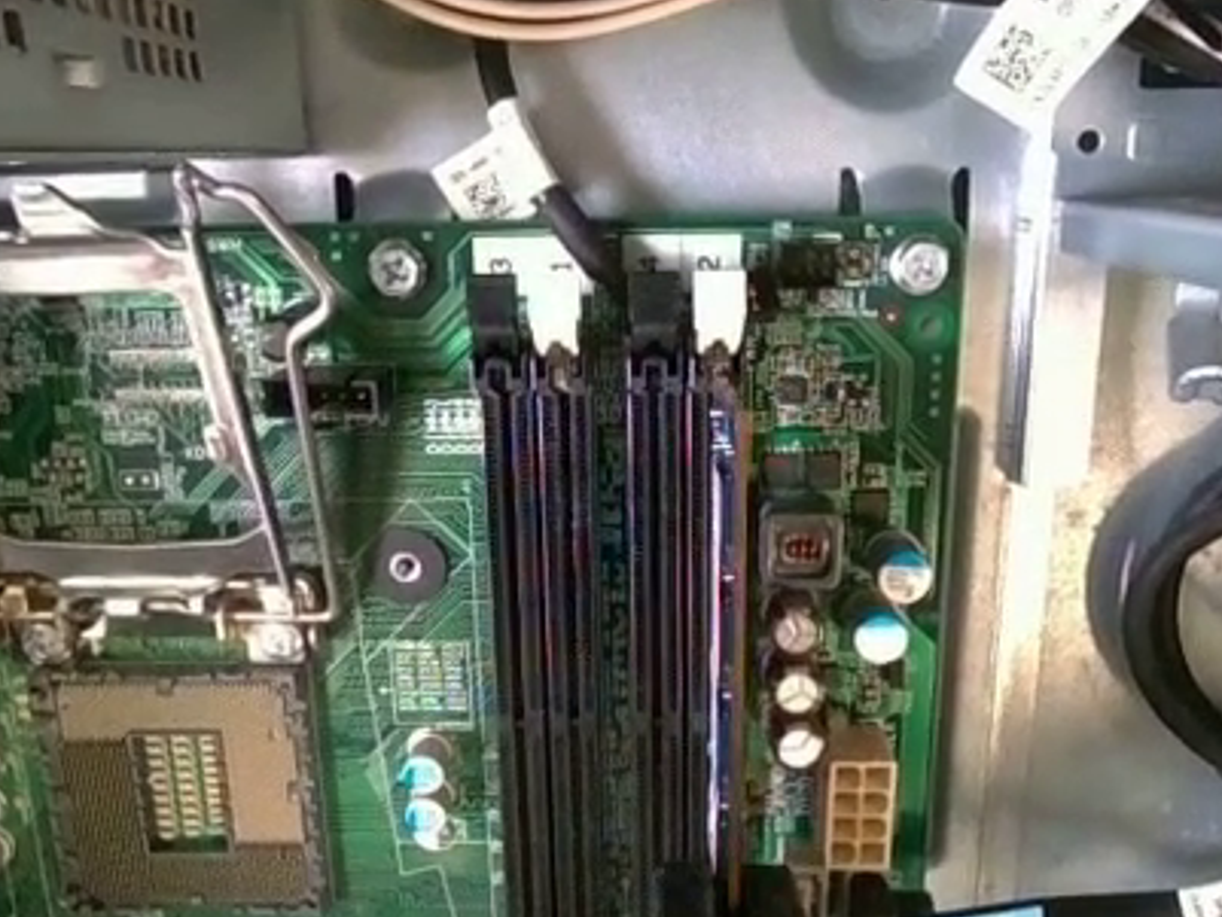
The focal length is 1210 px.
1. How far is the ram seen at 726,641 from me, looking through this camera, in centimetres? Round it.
17
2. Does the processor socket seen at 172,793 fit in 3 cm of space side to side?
Nope.
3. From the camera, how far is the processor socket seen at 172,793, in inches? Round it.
7
